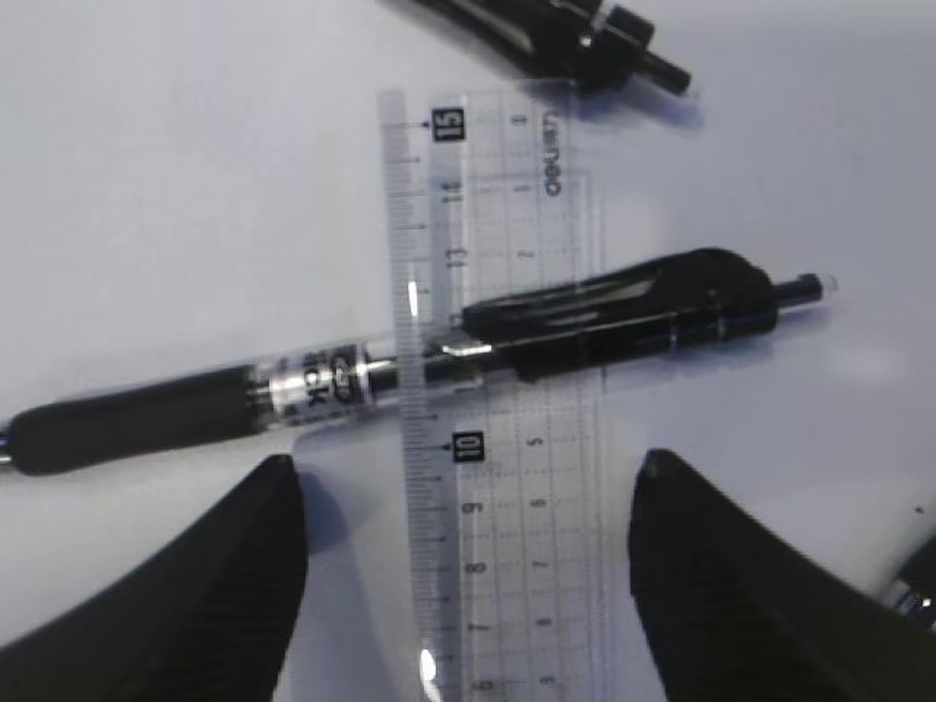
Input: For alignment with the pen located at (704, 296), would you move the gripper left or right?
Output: right
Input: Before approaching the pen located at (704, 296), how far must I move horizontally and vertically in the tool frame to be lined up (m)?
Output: right: 0.039 meters and up: 0.029 meters
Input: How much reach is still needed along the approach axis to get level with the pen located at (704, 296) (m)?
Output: approximately 0.007 meters
